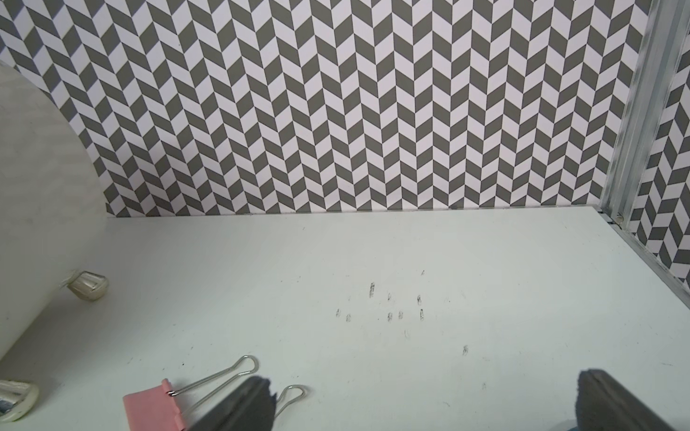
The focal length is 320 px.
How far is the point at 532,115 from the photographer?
40.1cm

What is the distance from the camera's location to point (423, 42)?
15.31 inches

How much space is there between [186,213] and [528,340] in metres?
0.52

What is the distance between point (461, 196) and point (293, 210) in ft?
0.89

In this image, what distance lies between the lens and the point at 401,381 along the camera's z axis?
24.2cm

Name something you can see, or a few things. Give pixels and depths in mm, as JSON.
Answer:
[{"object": "pink clip", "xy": [152, 416], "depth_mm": 242}]

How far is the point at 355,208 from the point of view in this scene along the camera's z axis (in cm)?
51.3

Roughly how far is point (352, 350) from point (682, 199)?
1.399 feet

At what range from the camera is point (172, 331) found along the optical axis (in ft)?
1.06

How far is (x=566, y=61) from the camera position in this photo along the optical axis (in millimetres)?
364

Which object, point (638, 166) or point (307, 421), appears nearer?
point (307, 421)

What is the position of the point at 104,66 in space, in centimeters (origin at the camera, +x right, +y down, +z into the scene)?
(-32.0, -19.0, 47.8)

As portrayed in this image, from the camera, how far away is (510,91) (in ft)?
1.29

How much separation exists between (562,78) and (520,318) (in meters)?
0.31

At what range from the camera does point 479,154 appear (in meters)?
0.44

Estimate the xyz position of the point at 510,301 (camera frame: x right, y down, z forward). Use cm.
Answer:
(16.1, 7.8, 28.8)

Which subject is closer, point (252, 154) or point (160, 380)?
point (160, 380)
